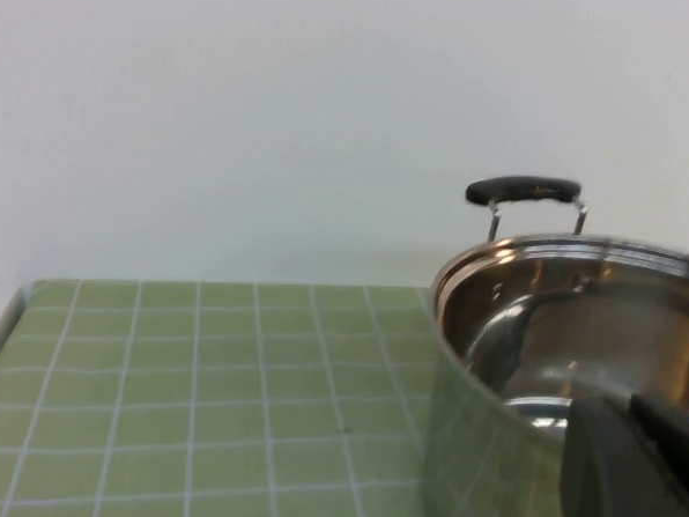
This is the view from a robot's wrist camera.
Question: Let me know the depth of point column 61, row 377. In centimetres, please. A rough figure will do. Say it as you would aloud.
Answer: Forty-eight centimetres.

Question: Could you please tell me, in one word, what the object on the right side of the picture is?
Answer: Pot

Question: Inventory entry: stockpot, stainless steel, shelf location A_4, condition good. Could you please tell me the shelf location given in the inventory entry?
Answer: The shelf location is A_4.

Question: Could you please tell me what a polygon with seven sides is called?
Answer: A heptagon

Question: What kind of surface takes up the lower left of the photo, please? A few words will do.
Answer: Green surface with white grid lines

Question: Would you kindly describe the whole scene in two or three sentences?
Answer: A shiny metal pot with a dark-topped handle stands on the right, on a green surface marked with a pale grid. Behind it is a plain, light-coloured wall. Something dark and blurry, probably part of the gripper, shows at the lower right corner.

